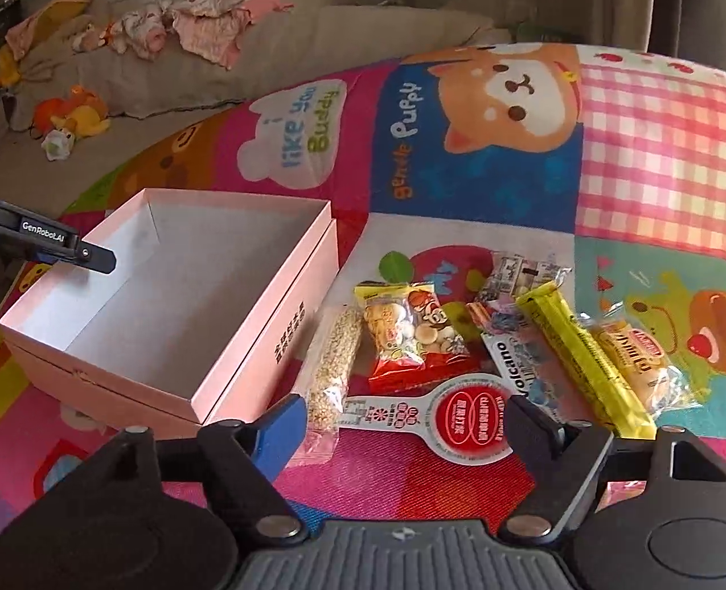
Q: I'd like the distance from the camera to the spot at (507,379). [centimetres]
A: approximately 23.9 centimetres
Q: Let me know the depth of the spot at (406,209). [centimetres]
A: approximately 40.5 centimetres
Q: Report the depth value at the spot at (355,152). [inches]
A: approximately 16.1 inches
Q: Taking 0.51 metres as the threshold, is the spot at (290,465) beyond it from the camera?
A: no
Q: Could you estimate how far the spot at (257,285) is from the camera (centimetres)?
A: approximately 33.3 centimetres
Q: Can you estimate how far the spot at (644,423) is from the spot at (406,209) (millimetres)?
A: approximately 289 millimetres
